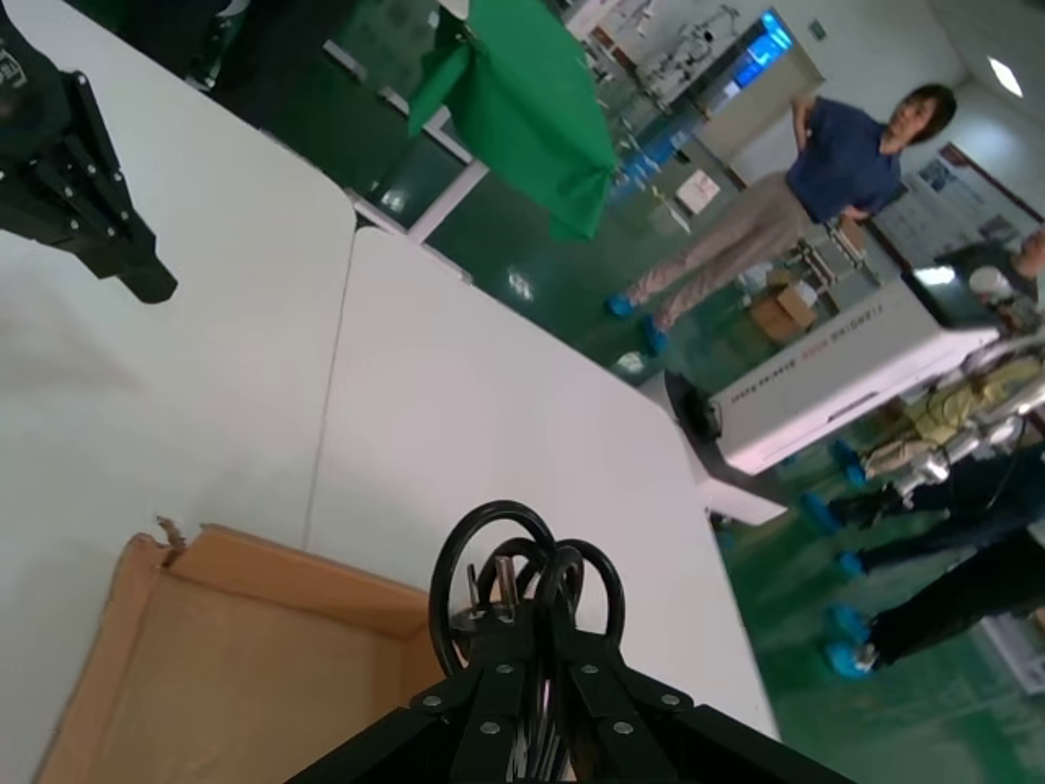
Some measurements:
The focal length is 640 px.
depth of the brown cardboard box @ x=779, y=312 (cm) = 408
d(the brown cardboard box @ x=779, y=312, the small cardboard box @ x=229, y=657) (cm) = 419
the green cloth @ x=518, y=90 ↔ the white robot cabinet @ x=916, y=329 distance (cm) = 123
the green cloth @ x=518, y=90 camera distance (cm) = 147
